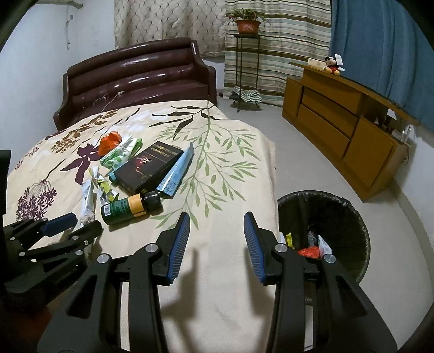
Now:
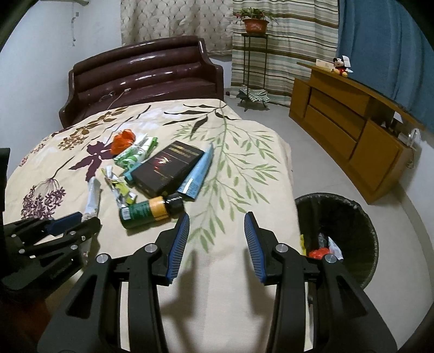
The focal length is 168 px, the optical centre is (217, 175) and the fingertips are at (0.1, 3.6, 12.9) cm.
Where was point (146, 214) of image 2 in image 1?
[125, 210]
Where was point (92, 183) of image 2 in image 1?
[89, 187]
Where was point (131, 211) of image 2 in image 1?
[111, 208]
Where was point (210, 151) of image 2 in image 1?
[189, 150]
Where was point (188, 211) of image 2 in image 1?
[165, 208]
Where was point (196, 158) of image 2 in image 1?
[175, 157]
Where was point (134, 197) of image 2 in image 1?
[115, 194]
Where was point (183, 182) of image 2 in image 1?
[162, 180]
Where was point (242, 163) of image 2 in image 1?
[221, 161]
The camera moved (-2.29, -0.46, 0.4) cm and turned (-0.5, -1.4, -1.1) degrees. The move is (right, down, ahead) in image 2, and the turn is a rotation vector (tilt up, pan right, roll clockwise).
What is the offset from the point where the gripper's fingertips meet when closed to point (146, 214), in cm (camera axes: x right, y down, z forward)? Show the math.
Match in image 1: (125, 210)
Lens distortion: too large to triangulate
Estimated depth: about 15.2 cm
Right of the camera: about -6.9 cm
Down from the camera: about 3.8 cm
Offset = (right, down, depth) - fingertips = (-6.9, 3.8, 15.2) - (0.1, 3.6, 12.9) = (-7.0, 0.2, 2.3) cm
Would closing now pinch that exact spot? no
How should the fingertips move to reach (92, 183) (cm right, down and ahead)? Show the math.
Match in image 1: (89, 187)
Lens distortion: too large to triangulate
Estimated depth: about 17.4 cm
Right of the camera: about -16.3 cm
Down from the camera: about 1.1 cm
Offset = (right, down, depth) - fingertips = (-16.3, 1.1, 17.4) - (0.1, 3.6, 12.9) = (-16.4, -2.5, 4.5) cm
Would closing now pinch that exact spot? no
